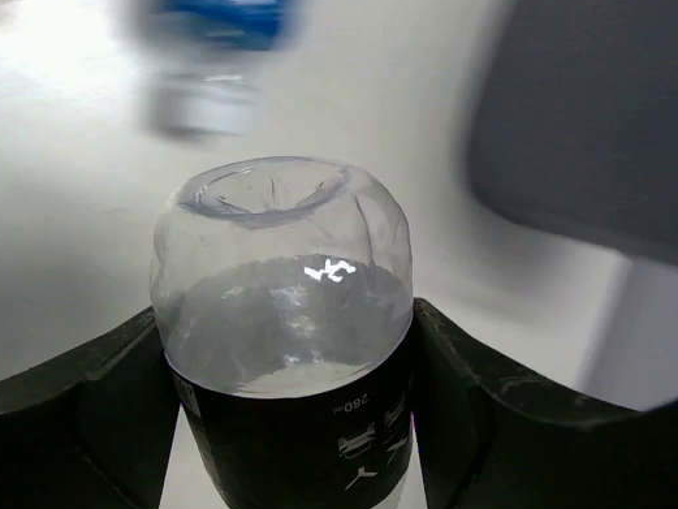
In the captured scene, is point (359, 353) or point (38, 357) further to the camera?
point (38, 357)

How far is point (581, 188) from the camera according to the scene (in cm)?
34.0

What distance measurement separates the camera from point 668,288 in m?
0.678

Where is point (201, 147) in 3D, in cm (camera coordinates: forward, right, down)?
(25.8, -7.1, -5.5)

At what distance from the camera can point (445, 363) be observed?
100mm

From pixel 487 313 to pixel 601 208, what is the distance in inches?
5.88

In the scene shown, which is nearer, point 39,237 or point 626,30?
point 39,237

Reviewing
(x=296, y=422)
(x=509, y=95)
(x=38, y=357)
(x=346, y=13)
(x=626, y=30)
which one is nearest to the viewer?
(x=296, y=422)

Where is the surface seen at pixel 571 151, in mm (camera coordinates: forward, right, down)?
(341, 153, -68)

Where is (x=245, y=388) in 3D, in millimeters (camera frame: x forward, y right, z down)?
(101, -19, 27)

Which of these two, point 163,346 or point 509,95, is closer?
point 163,346

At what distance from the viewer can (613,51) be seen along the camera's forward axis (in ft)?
1.082

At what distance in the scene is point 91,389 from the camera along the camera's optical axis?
0.083 metres

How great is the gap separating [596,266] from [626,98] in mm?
286

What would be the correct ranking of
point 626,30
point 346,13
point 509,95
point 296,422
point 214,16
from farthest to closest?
point 509,95 → point 626,30 → point 346,13 → point 214,16 → point 296,422

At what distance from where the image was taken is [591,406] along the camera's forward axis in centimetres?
7.2

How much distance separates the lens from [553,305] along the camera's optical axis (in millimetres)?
523

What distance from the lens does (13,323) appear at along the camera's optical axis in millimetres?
226

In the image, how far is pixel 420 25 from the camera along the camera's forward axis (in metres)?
0.326

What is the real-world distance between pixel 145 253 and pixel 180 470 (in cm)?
13.8

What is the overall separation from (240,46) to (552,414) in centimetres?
21.0

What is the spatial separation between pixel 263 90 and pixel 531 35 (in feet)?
0.721

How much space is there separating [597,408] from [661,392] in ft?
2.296
